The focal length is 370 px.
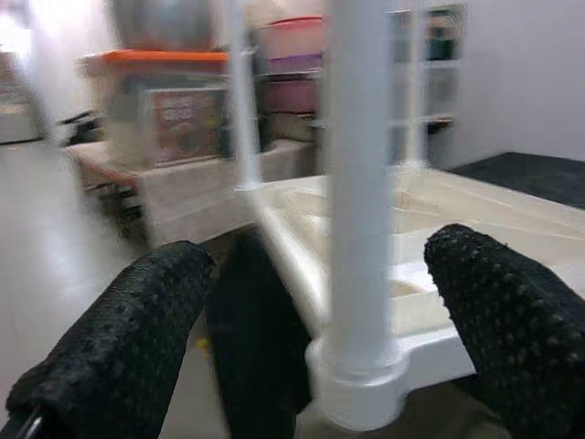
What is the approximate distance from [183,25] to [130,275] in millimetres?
1063

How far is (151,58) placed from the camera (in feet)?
2.93

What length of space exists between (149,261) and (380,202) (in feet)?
0.43

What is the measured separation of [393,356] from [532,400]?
18.0 cm

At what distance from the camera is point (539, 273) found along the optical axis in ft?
0.23

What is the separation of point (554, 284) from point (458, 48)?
113.1 centimetres

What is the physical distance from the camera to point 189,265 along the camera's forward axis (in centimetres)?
8.9

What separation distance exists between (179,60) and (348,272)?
898 millimetres

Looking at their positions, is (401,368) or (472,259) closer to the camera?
(472,259)

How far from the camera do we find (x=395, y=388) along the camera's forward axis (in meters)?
0.23

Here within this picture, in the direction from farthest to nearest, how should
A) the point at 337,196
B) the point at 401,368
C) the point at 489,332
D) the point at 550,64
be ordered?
the point at 550,64 → the point at 401,368 → the point at 337,196 → the point at 489,332

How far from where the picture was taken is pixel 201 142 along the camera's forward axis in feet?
3.37

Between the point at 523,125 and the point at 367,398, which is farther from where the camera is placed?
the point at 523,125

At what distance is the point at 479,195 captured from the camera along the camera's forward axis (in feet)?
1.61

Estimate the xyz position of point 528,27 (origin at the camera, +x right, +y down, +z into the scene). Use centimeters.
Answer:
(55.3, -45.2, 89.8)

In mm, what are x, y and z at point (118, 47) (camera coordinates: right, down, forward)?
(-480, -456, 1002)

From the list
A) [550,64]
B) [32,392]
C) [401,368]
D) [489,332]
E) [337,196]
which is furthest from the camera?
[550,64]

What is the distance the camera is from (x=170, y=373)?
7.6cm

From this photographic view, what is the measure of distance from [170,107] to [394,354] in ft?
2.91

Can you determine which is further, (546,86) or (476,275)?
(546,86)

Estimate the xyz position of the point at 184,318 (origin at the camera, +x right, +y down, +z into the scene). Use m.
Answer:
(-0.025, 0.022, 0.083)

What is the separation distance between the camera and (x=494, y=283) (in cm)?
7.5

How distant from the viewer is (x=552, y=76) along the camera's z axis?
890mm
